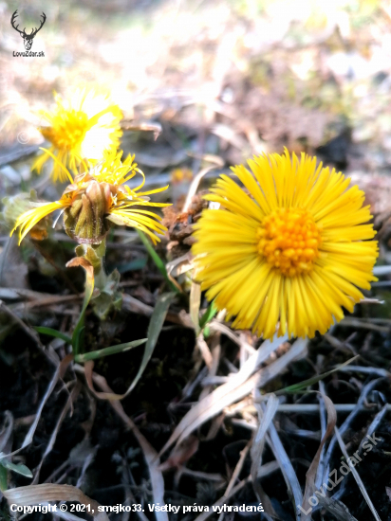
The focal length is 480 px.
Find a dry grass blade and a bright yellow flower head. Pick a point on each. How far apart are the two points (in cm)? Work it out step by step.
Dry grass blade: at (235, 387), depth ≈ 9.1 cm
Bright yellow flower head: at (286, 245), depth ≈ 7.7 cm
Gap across the image ≈ 2.8 cm
Depth gap = 9.1 − 7.7 = 1.4 cm
Total distance = √(gap across the image² + depth gap²) = √(2.8² + 1.4²) = 3.1 cm
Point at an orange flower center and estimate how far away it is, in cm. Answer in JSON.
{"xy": [289, 241], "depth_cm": 7.7}
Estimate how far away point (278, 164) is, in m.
0.079
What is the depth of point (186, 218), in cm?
9.3
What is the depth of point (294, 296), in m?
0.076
